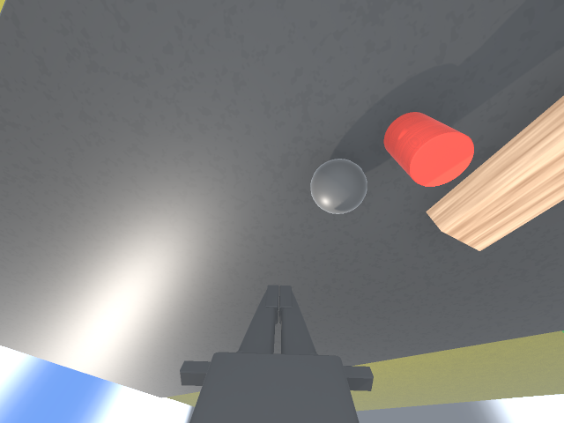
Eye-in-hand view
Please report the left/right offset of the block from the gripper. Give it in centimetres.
16.4 centimeters to the right.

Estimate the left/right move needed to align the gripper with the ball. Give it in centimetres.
4.1 centimeters to the right.

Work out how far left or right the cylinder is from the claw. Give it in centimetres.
8.5 centimeters to the right.

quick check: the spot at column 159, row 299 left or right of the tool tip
Left.

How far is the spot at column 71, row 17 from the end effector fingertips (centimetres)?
Roughly 22.7 centimeters.

